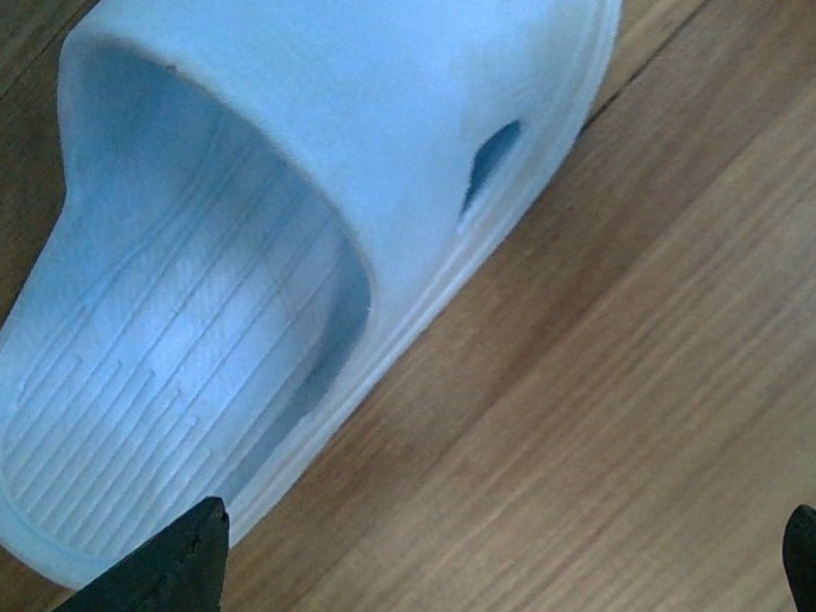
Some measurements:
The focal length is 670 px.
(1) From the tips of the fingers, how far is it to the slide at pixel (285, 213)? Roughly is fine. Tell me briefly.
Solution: 0.11 meters away.
